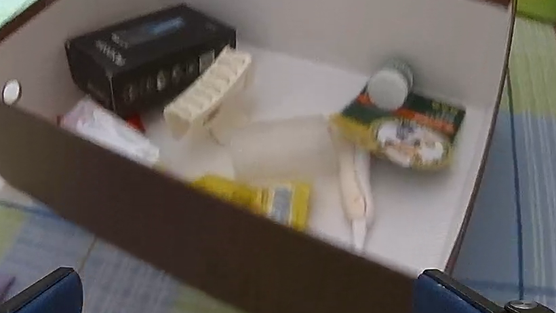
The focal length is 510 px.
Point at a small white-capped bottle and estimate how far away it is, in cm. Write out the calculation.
Pixel: (388, 81)
Edge pixels: (377, 70), (406, 99)
Apparent size = √((406 - 377)² + (99 - 70)²) = 41 px
Physical size ≈ 3.3 cm
Depth = focal length · physical size / apparent size = 510 · 3.3 / 41 = 41.0 cm
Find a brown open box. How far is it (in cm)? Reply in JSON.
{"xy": [181, 225], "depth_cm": 26.1}
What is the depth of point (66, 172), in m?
0.30
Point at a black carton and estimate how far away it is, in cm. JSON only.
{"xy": [147, 54], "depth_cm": 40.1}
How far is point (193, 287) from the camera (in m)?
0.32
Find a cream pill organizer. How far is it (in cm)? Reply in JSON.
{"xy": [208, 93], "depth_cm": 38.8}
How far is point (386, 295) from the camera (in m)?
0.21
